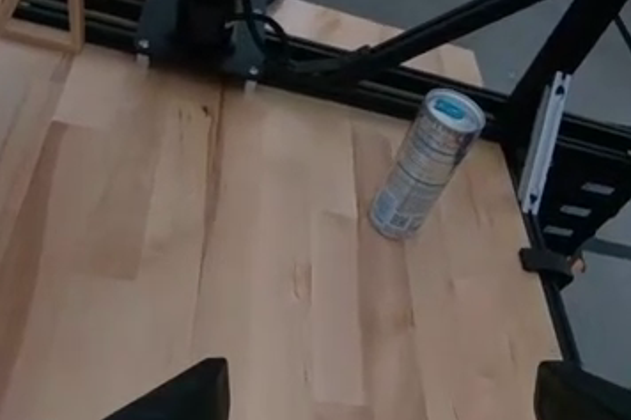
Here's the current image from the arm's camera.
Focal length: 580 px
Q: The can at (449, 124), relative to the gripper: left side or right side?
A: Looks like right.
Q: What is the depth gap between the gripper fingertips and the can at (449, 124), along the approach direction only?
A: The can at (449, 124): 36.8 centimetres.
